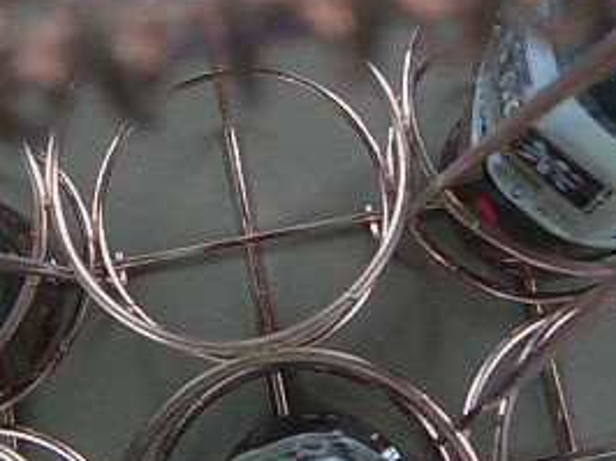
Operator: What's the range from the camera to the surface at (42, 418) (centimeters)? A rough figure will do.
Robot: Looks like 36 centimeters.
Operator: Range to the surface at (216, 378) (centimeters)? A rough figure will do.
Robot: Looks like 34 centimeters.
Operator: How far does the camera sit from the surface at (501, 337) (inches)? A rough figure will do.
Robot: 14 inches, roughly.
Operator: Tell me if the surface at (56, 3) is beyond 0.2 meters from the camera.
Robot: No
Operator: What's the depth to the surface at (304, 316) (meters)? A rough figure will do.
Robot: That's 0.37 meters.
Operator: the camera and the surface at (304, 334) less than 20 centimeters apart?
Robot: No
